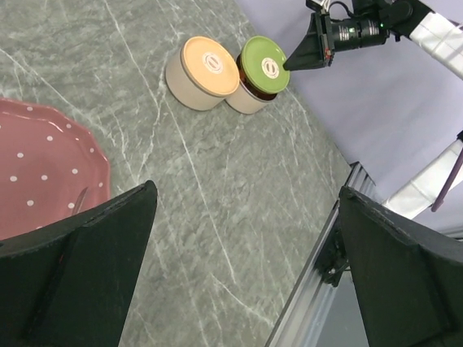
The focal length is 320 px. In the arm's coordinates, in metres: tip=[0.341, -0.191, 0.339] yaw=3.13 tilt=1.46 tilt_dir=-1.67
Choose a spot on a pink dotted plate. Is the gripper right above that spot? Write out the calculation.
Pink dotted plate: pixel (53, 159)
Where the gripper would land: (75, 280)
Gap right in the picture ≈ -0.068 m
Gap up in the picture ≈ 0.129 m
Picture right, in the arm's axes = (cos(yaw), sin(yaw)) = (cos(3.13), sin(3.13)) = (-1.000, 0.012)
Picture up, in the arm's axes = (-sin(yaw), cos(yaw)) = (-0.012, -1.000)
Move = gap right × picture right + gap up × picture up = -0.068 × (-1.000, 0.012) + 0.129 × (-0.012, -1.000) = (0.066, -0.130) m
Goal = tip + move = (0.341, -0.191) + (0.066, -0.130) = (0.407, -0.321) m
Length of the move = √(0.066² + (-0.130)²) = 0.146 m
Lined up (within 0.02 m)? 0.146 ≥ 0.02, so no
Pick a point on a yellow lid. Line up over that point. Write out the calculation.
Yellow lid: pixel (210, 67)
Where the gripper would land: (75, 280)
Gap right in the picture ≈ 0.097 m
Gap up in the picture ≈ 0.352 m
Picture right, in the arm's axes = (cos(yaw), sin(yaw)) = (cos(3.13), sin(3.13)) = (-1.000, 0.012)
Picture up, in the arm's axes = (-sin(yaw), cos(yaw)) = (-0.012, -1.000)
Move = gap right × picture right + gap up × picture up = 0.097 × (-1.000, 0.012) + 0.352 × (-0.012, -1.000) = (-0.101, -0.351) m
Goal = tip + move = (0.341, -0.191) + (-0.101, -0.351) = (0.240, -0.542) m
Length of the move = √((-0.101)² + (-0.351)²) = 0.365 m
Lined up to begin with (within 0.02 m)? 0.365 ≥ 0.02, so no
